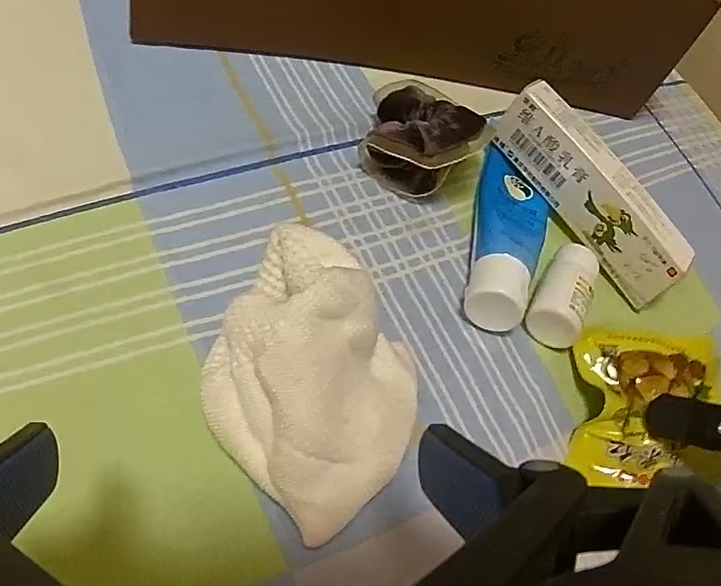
[request] Does the camera see the surface at (408, 203) at a greater distance than the white cloth near (308, 384)?
[reply] Yes.
[request] depth from camera for the surface at (429, 292)
[reply] About 29.4 centimeters.
[request] Need depth of the surface at (430, 137) from the camera.
[reply] About 28.6 centimeters.
[request] I'd like to know which is nearer the camera: the surface at (323, 76) or the surface at (616, 472).
[reply] The surface at (616, 472).
[request] Quick sanity check: the surface at (424, 238) more than 20 centimeters out from the camera?
[reply] Yes.
[request] distance camera the surface at (462, 559)
[reply] About 7.4 centimeters.
[request] Roughly how far is the white cloth near (308, 384) from the surface at (408, 203) in the actual scene?
[reply] About 14.2 centimeters.
